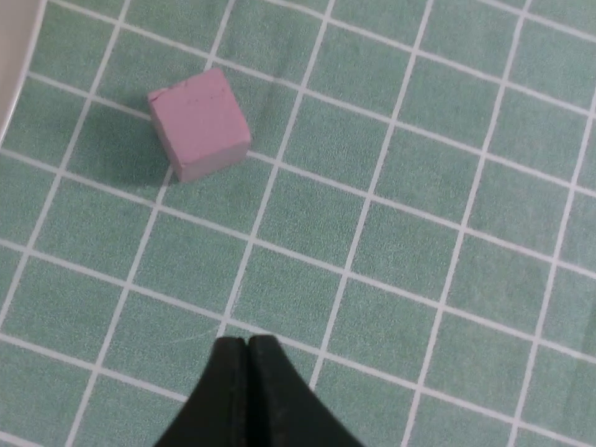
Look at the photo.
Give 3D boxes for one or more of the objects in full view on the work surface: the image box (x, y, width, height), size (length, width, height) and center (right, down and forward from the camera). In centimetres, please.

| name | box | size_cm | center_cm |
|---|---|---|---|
| pink block | [148, 68, 103, 114] | [3.9, 3.7, 3.7] | [-4.7, -4.2, 26.3] |

